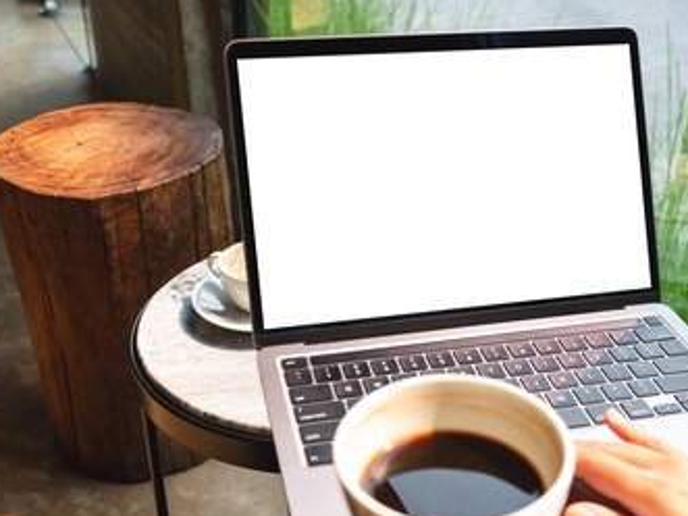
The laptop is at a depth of 772 mm.
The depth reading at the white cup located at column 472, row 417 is 535 mm.
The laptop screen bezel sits 750 mm from the camera.
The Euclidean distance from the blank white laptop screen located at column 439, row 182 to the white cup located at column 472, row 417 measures 269 mm.
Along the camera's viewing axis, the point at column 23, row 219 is 1134 mm out.
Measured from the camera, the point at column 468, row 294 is 772 mm away.
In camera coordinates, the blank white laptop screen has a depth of 767 mm.
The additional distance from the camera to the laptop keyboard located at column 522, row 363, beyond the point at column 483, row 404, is 213 mm.
